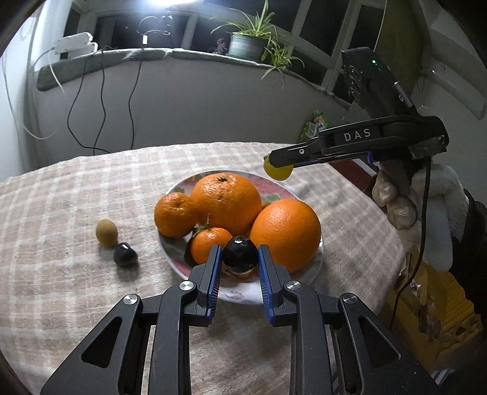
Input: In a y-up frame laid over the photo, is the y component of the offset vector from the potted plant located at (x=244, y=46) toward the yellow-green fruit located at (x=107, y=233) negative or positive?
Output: Negative.
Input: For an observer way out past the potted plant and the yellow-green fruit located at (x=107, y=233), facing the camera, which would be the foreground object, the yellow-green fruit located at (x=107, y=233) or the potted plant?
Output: The potted plant.
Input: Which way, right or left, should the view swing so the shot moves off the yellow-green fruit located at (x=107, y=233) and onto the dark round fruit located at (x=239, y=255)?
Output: Right.
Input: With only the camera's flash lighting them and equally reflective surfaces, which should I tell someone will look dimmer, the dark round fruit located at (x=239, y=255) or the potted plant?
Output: The potted plant.
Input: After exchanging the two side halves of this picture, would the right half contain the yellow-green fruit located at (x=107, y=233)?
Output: Yes.
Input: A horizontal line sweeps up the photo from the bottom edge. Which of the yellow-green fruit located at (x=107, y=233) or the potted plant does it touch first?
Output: The yellow-green fruit.
